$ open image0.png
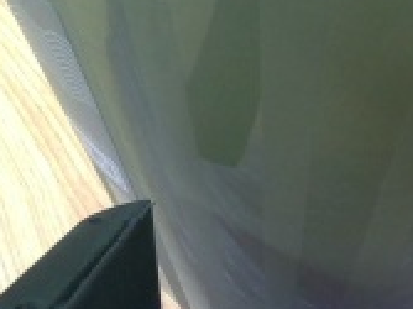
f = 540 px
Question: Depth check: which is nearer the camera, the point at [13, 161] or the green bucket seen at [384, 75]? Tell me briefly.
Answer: The green bucket seen at [384, 75] is closer.

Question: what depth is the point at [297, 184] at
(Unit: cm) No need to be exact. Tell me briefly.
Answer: That's 10 centimeters.

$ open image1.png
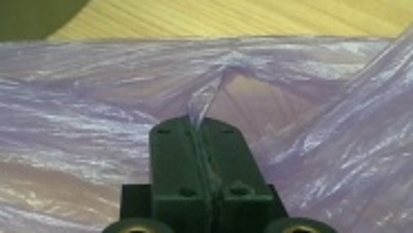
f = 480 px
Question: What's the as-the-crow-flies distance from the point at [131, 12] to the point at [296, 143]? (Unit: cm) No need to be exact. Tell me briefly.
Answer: Best guess: 9 centimeters.

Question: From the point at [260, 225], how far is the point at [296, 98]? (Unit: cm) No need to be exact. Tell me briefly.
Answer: Looks like 10 centimeters.

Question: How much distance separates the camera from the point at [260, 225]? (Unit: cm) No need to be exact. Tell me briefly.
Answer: The camera is 8 centimeters from the point at [260, 225].

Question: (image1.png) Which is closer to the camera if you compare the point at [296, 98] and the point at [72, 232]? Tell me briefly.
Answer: The closer one is the point at [72, 232].

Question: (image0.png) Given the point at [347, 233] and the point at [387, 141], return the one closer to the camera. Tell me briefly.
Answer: The point at [387, 141] is closer to the camera.

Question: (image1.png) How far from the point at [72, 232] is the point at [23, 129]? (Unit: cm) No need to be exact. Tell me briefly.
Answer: I'd say 4 centimeters.

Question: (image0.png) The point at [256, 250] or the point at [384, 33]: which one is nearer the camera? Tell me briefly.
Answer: The point at [384, 33] is closer to the camera.

